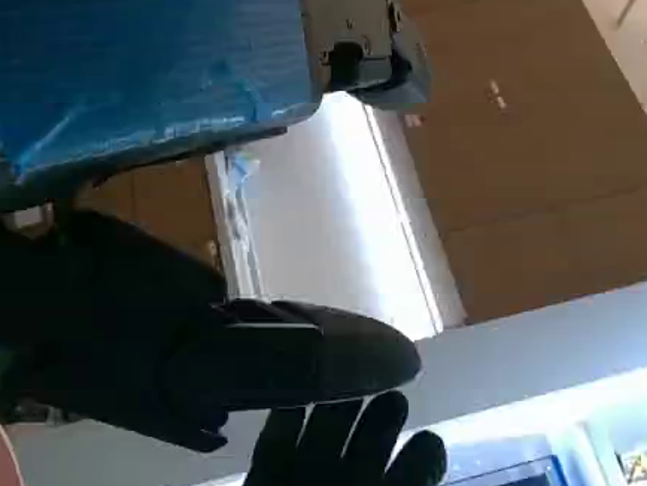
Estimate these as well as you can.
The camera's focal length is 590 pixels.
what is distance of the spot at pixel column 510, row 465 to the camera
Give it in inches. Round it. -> Approx. 45 inches
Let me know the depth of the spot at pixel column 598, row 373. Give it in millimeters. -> Approx. 1012 millimeters
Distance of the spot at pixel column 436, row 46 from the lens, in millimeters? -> Approx. 2176 millimeters
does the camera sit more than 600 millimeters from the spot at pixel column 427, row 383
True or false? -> True
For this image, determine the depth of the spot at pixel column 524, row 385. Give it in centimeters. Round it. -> Approx. 100 centimeters
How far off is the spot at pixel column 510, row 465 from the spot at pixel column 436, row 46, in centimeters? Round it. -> Approx. 156 centimeters
